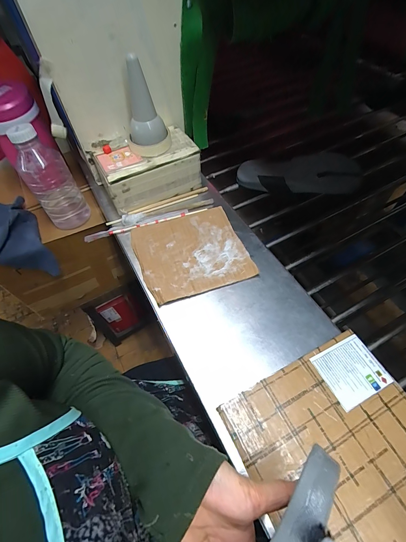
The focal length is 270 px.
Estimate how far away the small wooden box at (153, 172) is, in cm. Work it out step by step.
Edge pixels: (102, 182), (199, 149)
True size ≈ 21.1 cm
Apparent size = √((199 − 102)² + (182 − 149)²) = 102 px
Depth = focal length × true size ÷ apparent size = 270 × 21.1 ÷ 102 = 55.9 cm
